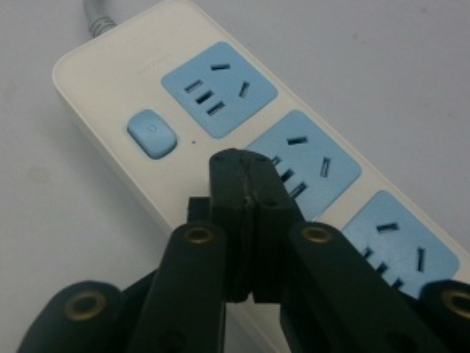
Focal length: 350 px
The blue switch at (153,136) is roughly 0.5 in across.
